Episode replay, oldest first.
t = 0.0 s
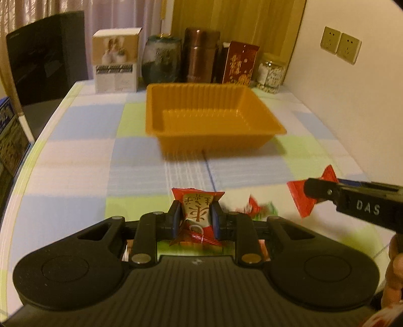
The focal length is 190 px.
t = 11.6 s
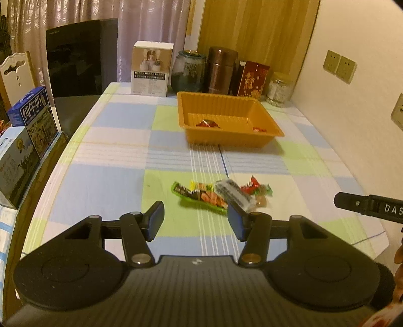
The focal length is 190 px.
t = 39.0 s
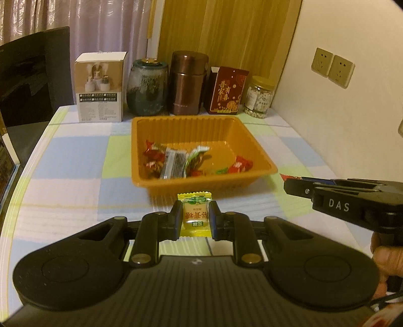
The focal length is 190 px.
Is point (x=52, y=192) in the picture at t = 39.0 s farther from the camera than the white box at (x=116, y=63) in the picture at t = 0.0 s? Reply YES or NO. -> NO
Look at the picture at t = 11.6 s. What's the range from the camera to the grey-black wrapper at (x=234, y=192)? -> Approx. 13.5 inches
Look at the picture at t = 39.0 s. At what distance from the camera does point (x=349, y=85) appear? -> Approx. 15.6 inches
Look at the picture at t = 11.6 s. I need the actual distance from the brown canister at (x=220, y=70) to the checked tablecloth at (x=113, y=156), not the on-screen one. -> Approx. 18.8 inches
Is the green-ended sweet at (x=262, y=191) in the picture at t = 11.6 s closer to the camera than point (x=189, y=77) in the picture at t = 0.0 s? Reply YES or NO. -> YES
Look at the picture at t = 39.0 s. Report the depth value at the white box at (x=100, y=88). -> Approx. 16.4 inches
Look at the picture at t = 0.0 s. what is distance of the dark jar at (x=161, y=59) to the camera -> Approx. 18.9 inches
